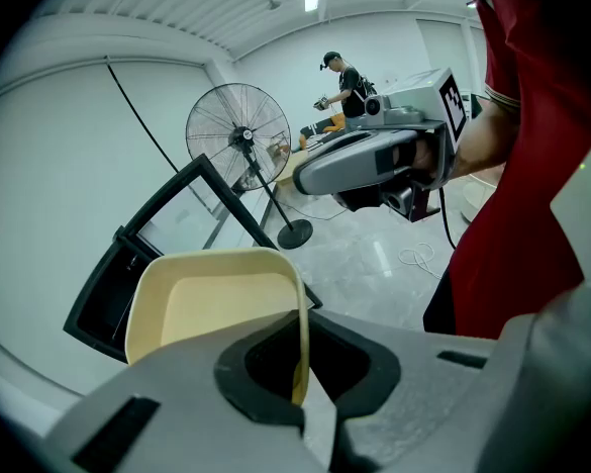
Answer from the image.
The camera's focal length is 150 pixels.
the spot at <335, 216> vs the standing fan at <238, 134>, which is further away The spot at <335, 216>.
Tell me the distance from the viewpoint to the spot at <353, 177>. Give it in mm. About 105 mm.
distance from camera to the tray at <212, 305> (mm)? About 138 mm.
